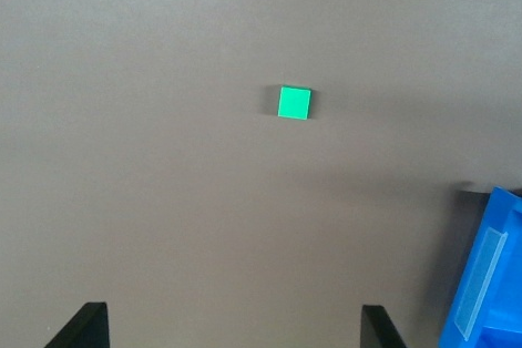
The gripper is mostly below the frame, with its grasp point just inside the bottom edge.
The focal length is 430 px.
Query: Would you say the end effector should go up or down, in its camera view, to point directly at the green cube @ (293,103)?
Result: up
Query: Robot, how far forward along the gripper's axis is the green cube @ (293,103) from your fingertips in centimetres? A rough figure will do. Just the number.
Result: 37
Query: What lateral offset separates the green cube @ (293,103) from the gripper's fingertips in centimetres? A rough figure will do. Just the number. Positive means right.
Result: +5
